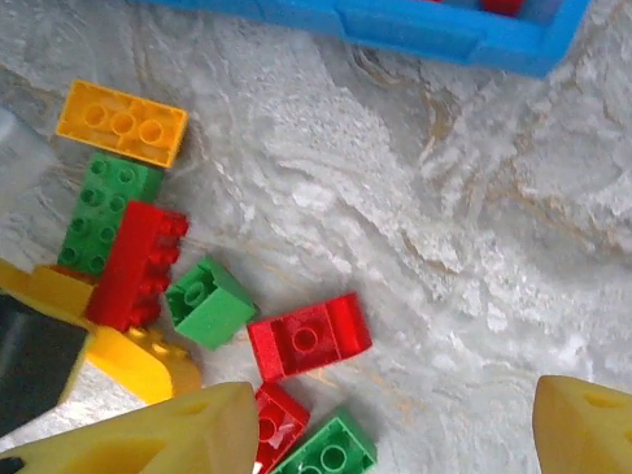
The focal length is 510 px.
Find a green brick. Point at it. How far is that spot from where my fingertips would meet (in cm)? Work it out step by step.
Where the fingertips would meet: pixel (396, 404), depth: about 9.3 cm
Green brick: pixel (117, 182), depth: about 26.9 cm
Forward = object depth - fingertip depth = 26.9 - 9.3 = 17.6 cm
Right of the fingertips: about -14.7 cm
Down from the fingertips: about -5.1 cm
Distance = sqrt(forward^2 + right^2 + down^2) = sqrt(17.6^2 + (-14.7)^2 + (-5.1)^2) = 23.5 cm
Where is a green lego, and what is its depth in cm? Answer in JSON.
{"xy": [339, 452], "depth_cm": 26.7}
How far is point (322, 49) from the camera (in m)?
0.298
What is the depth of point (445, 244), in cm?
29.0
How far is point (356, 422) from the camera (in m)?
0.277
